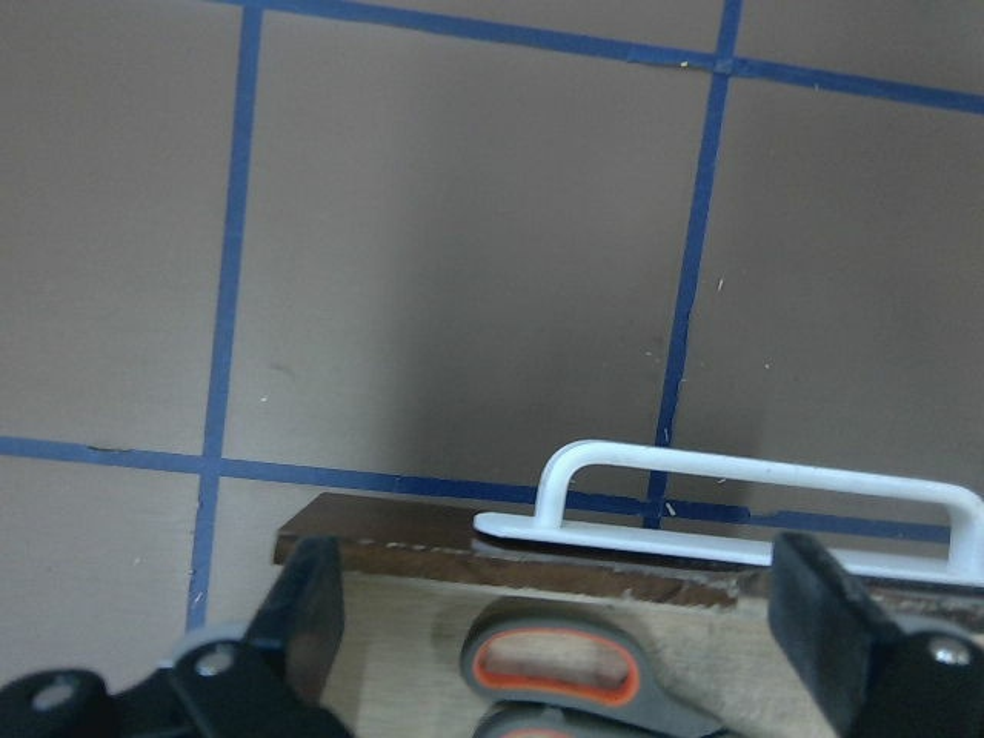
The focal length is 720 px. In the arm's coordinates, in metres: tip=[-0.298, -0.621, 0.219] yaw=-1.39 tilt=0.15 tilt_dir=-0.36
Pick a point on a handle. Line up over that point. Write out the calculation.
Handle: pixel (961, 568)
Going straight down, the gripper lands at: (504, 404)
Gap right in the picture ~ 0.159 m
Gap up in the picture ~ -0.045 m
Picture right, in the arm's axes = (cos(yaw), sin(yaw)) = (cos(-1.39), sin(-1.39)) = (0.180, -0.984)
Picture up, in the arm's axes = (-sin(yaw), cos(yaw)) = (0.984, 0.180)
Move = gap right * picture right + gap up * picture up = 0.159 * (0.180, -0.984) + (-0.045) * (0.984, 0.180) = (-0.016, -0.165) m
Target = tip + move = (-0.298, -0.621) + (-0.016, -0.165) = (-0.314, -0.786) m
Length of the move = sqrt((-0.016)**2 + (-0.165)**2) = 0.166 m
Lined up already (within 0.02 m)? 0.166 >= 0.02, so no
